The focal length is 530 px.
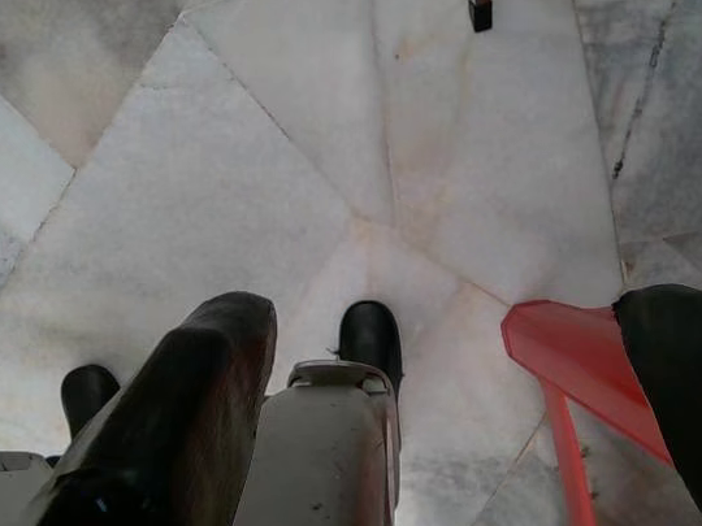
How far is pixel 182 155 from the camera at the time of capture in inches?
26.05

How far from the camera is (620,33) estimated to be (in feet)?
2.05

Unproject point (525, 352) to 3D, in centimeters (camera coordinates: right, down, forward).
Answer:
(18.3, 9.4, 54.2)

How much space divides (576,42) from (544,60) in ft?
0.15

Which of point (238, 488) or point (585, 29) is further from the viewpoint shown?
point (585, 29)

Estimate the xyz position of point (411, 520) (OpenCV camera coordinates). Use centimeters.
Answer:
(7.5, 31.6, 64.1)

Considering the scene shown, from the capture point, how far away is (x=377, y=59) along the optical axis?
0.64 meters

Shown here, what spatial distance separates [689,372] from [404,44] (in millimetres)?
632

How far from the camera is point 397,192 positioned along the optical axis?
0.64 m

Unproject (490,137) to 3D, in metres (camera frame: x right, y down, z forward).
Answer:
(0.171, -0.154, 0.632)

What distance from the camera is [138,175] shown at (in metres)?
0.67

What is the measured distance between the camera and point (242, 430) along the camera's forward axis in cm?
8.4

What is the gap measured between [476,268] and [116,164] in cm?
46.8

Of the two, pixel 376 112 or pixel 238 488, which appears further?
pixel 376 112

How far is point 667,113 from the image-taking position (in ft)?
2.03

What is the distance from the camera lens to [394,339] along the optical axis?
62.4 cm

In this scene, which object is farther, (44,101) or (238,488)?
(44,101)

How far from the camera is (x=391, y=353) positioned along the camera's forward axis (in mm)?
611

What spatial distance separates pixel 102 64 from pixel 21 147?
0.15m

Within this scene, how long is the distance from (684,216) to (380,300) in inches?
15.12

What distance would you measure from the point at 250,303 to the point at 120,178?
64.2 centimetres
